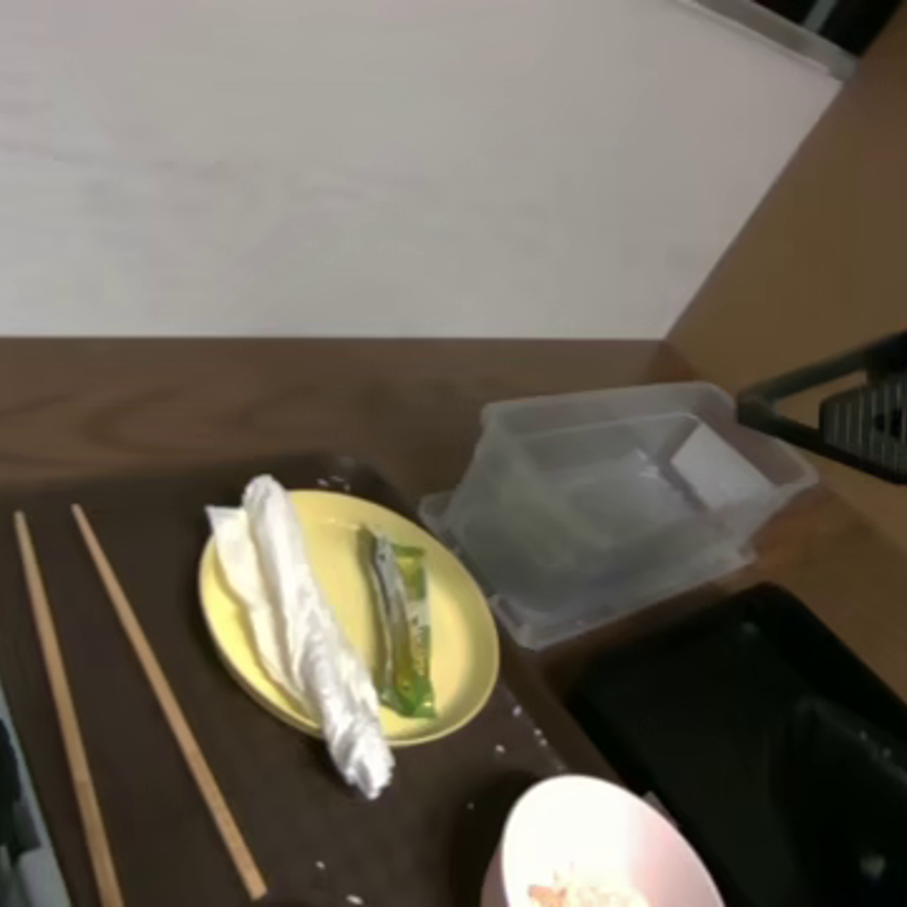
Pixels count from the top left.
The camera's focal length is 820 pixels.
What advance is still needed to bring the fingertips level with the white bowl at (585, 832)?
21.4 cm
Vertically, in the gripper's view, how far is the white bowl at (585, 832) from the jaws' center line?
28.0 cm down
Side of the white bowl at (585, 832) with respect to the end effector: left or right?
right
